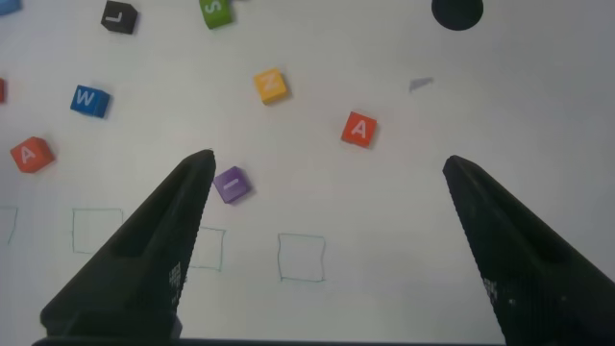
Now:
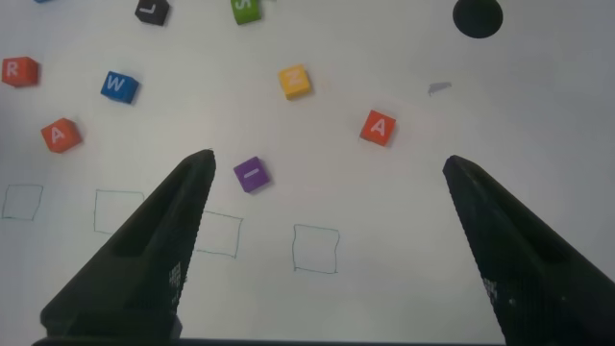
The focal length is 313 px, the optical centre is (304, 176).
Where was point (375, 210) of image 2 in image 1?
[360, 214]
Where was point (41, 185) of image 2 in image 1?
[15, 207]
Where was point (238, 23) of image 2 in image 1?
[210, 27]
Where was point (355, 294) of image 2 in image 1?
[344, 301]
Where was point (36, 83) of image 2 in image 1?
[3, 100]
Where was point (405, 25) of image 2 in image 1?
[382, 21]
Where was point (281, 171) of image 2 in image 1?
[262, 179]
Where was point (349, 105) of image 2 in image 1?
[328, 107]
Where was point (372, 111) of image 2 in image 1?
[352, 113]
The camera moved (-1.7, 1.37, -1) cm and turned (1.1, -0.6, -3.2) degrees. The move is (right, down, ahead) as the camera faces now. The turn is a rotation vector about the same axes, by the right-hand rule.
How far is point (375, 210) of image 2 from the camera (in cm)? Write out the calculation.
In image 1: (360, 214)
Lens distortion: small
Corrected for the turn = (360, 214) rotated by (-1.1, 0.6, 3.2) degrees = (361, 223)
Shift in x = 361 - 375 = -14 px
Pixels from centre = 361 - 304 = 57 px
Depth = (focal length * move right - pixels from centre * move ahead) / shift = (313 * (-1.7) - 57 * (-1)) / (-14) = (-532.1 - (-57)) / (-14) = -475.1 / (-14) = 33.9 cm
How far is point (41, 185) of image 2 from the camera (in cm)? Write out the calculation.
In image 1: (15, 207)
Lens distortion: small
Corrected for the turn = (15, 207) rotated by (-1.1, 0.6, 3.2) degrees = (19, 197)
Shift in x = 19 - 41 = -22 px
Pixels from centre = 19 - 304 = -285 px
Depth = (focal length * move right - pixels from centre * move ahead) / shift = (313 * (-1.7) - (-285) * (-1)) / (-22) = (-532.1 - 285) / (-22) = -817.1 / (-22) = 37.1 cm
